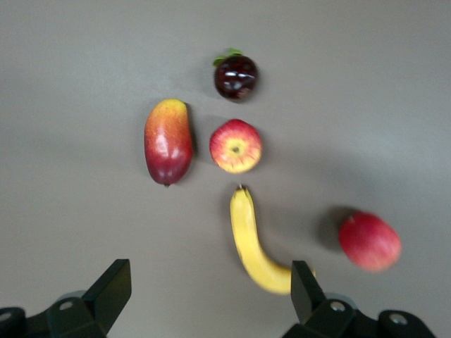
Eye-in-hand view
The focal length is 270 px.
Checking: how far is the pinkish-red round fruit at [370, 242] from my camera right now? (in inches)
14.4 in.
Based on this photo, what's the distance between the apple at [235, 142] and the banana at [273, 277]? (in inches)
8.6 in.
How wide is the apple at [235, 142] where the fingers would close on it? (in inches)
2.7 in.
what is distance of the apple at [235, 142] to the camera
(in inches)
14.1 in.
